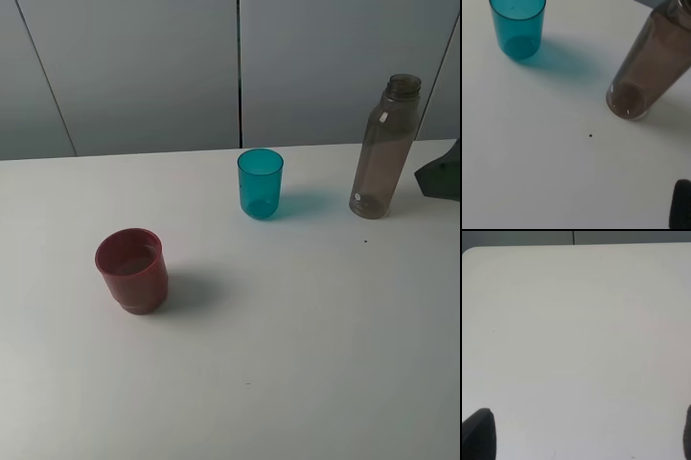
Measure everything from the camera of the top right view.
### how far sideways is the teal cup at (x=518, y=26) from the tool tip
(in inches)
1.3 inches to the left.

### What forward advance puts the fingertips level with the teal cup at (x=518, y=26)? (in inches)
About 11.4 inches.

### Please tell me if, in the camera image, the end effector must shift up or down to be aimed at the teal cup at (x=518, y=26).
Up.

